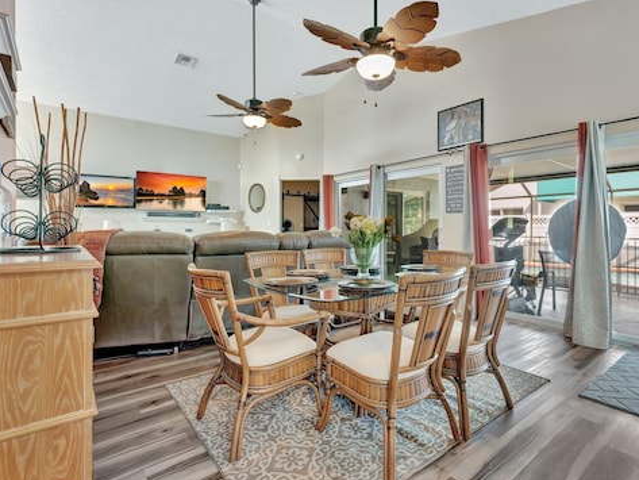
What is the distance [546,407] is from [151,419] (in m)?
2.42

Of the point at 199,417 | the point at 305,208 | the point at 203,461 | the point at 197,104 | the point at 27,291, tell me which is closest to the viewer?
the point at 27,291

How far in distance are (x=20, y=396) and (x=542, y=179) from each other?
15.7ft

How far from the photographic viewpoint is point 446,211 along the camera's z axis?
4.71 metres

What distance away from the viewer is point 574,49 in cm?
333

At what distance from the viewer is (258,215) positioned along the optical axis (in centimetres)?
806

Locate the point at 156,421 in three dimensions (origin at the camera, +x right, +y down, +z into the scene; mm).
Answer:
(-948, 1051, 2129)

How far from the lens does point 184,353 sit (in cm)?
318

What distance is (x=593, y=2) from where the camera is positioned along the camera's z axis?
3.17m

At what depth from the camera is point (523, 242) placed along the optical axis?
4.30 m

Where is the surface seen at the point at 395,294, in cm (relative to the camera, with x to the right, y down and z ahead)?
(47, 32, 210)

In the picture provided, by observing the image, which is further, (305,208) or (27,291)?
(305,208)

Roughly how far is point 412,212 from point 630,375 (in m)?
3.46

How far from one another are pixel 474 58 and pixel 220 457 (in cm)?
481

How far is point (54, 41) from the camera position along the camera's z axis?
16.2ft

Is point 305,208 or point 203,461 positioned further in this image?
point 305,208

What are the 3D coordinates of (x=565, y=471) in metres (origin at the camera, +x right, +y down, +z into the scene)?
(1.17, 1.09, 1.63)

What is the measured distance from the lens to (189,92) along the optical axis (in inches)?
260

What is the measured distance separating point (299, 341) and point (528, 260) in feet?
11.8

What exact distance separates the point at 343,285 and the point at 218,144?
7149 mm

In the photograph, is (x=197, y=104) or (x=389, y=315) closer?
(x=389, y=315)

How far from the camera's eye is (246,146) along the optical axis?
8.38 m

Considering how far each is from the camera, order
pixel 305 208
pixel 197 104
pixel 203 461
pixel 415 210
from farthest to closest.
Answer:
pixel 305 208 > pixel 197 104 > pixel 415 210 > pixel 203 461
